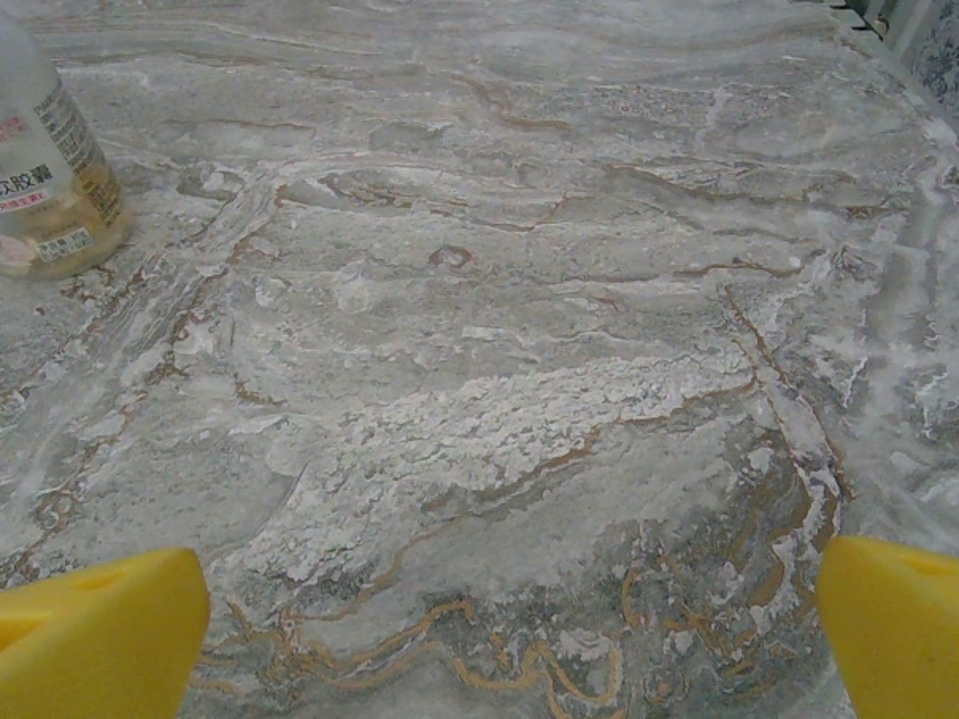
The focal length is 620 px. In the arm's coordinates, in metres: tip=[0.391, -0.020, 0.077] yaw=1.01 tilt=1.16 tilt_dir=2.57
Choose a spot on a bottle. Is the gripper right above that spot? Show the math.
Bottle: at (64, 219)
Where the gripper would land: (506, 673)
Offset right in the image ≈ -0.141 m
Offset up in the image ≈ 0.124 m
Image right, in the arm's axes = (cos(yaw), sin(yaw)) = (cos(1.01), sin(1.01)) = (0.532, 0.847)
Image up, in the arm's axes = (-sin(yaw), cos(yaw)) = (-0.847, 0.532)
Move = offset right × image right + offset up × image up = -0.141 × (0.532, 0.847) + 0.124 × (-0.847, 0.532) = (-0.180, -0.053) m
Target = tip + move = (0.391, -0.020) + (-0.180, -0.053) = (0.211, -0.073) m
Distance to move = √((-0.180)² + (-0.053)²) = 0.188 m
Lined up (within 0.02 m)? 0.188 ≥ 0.02, so no
